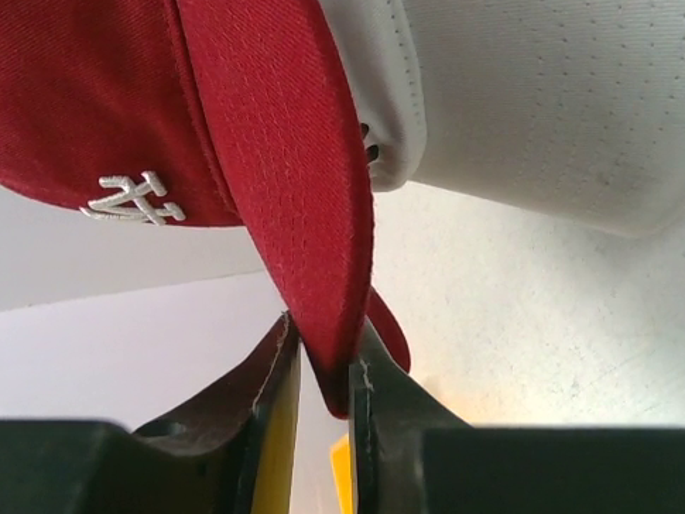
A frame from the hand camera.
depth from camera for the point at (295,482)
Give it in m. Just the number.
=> 0.868
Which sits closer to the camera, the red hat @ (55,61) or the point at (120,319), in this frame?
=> red hat @ (55,61)
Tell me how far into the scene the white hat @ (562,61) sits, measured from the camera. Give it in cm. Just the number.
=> 12.6
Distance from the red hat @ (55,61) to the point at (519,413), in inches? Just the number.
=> 12.0
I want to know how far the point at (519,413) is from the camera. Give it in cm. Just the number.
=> 33.7
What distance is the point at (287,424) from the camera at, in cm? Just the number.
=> 10.5
